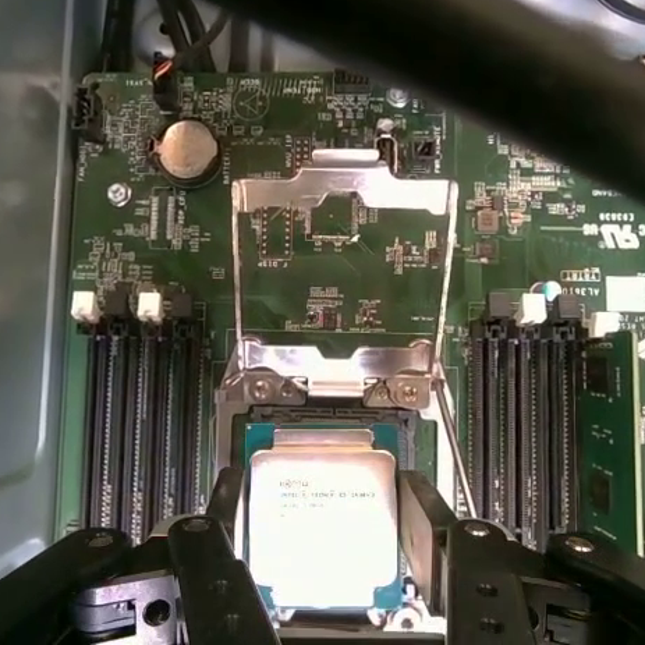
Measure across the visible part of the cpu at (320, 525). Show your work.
Physical span ≈ 5.3 cm
Endpoints: (319, 418), (322, 610)
Span in the image = √((322 − 319)² + (610 − 418)²) = 192 px
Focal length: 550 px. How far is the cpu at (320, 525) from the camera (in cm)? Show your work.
Distance from the camera = focal length × physical span ÷ span in the image = 550 × 5.3 ÷ 192 = 15.2 cm
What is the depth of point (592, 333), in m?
0.158
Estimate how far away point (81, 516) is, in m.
0.176
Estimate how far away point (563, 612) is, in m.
0.103
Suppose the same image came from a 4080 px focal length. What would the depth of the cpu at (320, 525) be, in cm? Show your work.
Distance from the camera = focal length × physical span ÷ span in the image = 4080 × 5.3 ÷ 192 = 112.6 cm
